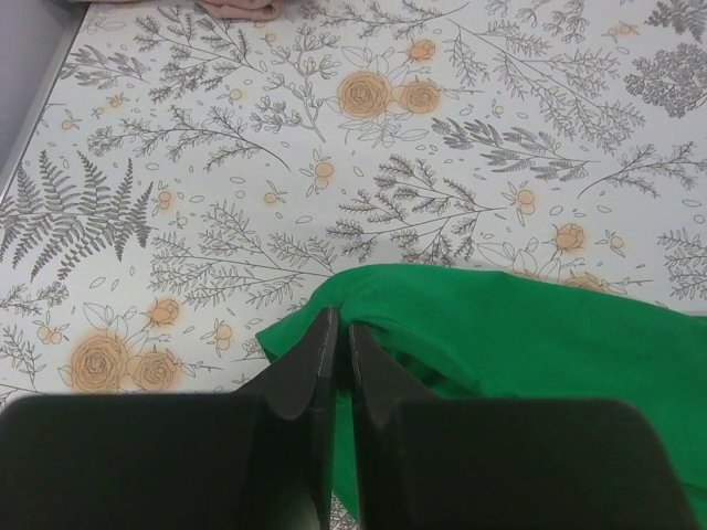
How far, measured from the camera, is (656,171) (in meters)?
0.286

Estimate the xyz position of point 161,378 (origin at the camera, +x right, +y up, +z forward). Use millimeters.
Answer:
(-120, -72, 283)

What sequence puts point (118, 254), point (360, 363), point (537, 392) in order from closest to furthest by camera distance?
point (360, 363) < point (537, 392) < point (118, 254)

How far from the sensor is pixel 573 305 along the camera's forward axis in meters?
0.257

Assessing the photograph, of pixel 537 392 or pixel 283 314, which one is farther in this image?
pixel 283 314

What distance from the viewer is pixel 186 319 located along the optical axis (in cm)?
29.1

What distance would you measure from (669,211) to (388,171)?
18.6cm

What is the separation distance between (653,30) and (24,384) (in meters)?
0.506

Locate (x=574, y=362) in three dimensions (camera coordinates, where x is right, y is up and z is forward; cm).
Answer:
(13.6, -5.5, 25.4)

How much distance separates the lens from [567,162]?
29.2cm

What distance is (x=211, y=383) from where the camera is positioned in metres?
0.280

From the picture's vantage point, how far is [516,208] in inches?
11.35

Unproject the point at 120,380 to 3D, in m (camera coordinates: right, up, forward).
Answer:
(-0.148, -0.074, 0.285)

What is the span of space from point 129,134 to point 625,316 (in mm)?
362

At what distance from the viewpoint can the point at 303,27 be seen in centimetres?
33.4

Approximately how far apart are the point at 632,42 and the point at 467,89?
123mm

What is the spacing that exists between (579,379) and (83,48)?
1.436ft

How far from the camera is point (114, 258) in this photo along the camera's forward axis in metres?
0.305

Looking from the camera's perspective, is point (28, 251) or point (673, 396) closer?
point (673, 396)

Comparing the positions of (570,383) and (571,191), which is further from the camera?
(571,191)

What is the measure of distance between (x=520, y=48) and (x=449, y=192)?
0.126 m

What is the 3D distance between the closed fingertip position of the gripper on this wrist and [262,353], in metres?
0.146

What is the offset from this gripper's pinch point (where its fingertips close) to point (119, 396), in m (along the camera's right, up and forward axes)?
(-0.017, 0.008, -0.115)

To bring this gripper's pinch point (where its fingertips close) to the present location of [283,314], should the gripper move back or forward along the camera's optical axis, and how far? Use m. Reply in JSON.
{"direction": "forward", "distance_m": 0.136}

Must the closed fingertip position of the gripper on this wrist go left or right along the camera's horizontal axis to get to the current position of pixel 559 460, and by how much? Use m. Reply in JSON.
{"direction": "right", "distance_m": 0.017}

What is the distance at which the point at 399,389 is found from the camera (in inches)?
3.25

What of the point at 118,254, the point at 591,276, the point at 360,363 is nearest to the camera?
the point at 360,363
